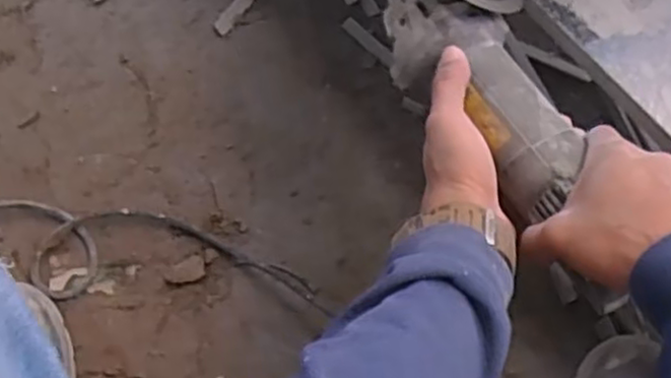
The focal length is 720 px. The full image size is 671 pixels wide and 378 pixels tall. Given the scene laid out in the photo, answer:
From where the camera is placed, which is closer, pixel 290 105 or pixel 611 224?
pixel 611 224

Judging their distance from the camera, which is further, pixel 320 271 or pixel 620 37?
pixel 320 271

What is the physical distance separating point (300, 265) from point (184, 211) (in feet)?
0.423

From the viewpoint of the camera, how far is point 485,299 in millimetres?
351

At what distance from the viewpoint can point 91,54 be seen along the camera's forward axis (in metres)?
0.761

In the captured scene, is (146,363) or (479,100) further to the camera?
(146,363)

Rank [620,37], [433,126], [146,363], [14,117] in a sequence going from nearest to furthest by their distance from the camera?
[433,126], [620,37], [146,363], [14,117]

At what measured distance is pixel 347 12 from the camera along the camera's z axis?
793 mm

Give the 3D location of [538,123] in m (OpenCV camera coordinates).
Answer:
(0.123, -0.040, 0.437)

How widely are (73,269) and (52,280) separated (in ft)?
0.071

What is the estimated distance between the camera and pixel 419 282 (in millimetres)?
352

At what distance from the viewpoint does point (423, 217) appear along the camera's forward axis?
16.13 inches

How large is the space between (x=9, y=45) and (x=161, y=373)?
386mm

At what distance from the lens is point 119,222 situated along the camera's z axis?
2.327 ft

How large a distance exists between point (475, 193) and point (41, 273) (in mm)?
455

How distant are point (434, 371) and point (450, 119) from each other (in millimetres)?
171

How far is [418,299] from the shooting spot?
1.118ft

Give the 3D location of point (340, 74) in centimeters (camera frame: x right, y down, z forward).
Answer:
(0.5, -12.2, 76.9)

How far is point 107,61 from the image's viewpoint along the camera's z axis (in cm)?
75.8

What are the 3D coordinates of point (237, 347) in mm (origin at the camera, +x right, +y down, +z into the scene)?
(-90, 145, 664)

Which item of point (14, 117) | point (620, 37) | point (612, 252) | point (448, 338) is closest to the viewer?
point (448, 338)

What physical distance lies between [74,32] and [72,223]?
0.218 metres

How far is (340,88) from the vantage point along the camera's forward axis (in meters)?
0.761
